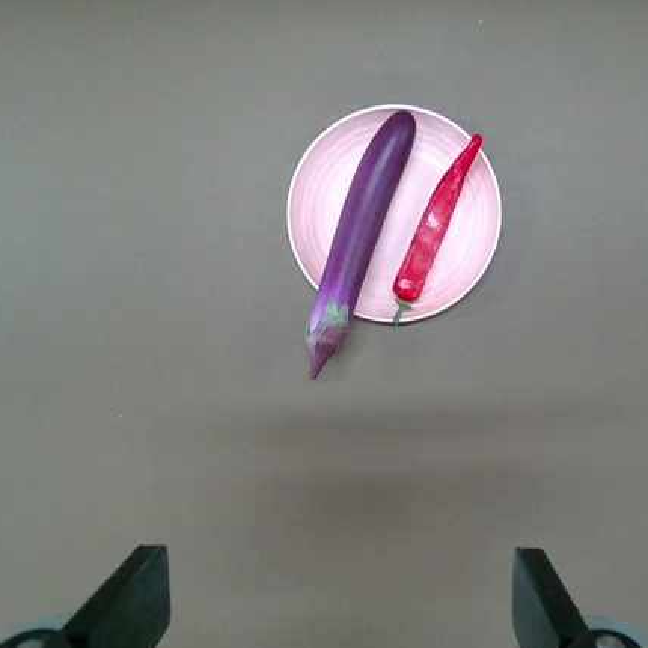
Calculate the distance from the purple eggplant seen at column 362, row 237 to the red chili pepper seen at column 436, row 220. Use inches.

About 2.7 in

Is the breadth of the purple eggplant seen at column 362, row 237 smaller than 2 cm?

No

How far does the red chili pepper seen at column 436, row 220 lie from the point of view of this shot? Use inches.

About 20.5 in

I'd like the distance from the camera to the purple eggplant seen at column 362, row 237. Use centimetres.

About 51.3 cm

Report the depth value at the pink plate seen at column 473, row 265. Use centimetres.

About 53.9 cm

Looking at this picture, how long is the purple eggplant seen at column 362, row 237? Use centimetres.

About 24.1 cm

